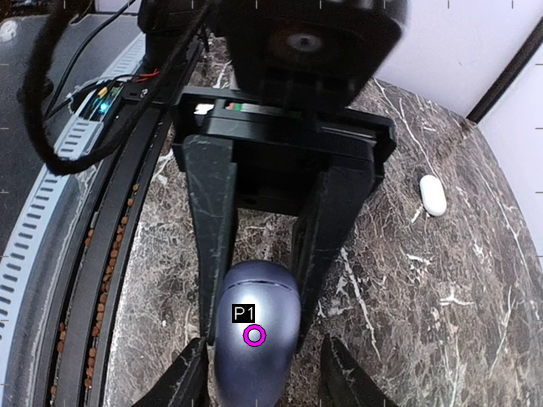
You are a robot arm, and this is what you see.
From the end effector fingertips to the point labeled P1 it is 0.9 inches.
